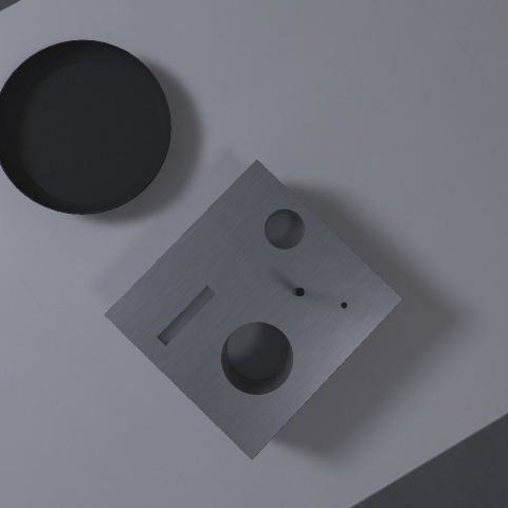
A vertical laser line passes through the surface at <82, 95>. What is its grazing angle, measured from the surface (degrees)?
90
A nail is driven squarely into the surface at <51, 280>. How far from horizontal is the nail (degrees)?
90
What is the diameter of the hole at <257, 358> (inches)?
2
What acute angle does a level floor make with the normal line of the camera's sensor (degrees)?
86
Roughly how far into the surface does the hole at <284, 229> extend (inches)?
1
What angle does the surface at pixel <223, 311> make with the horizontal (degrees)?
0
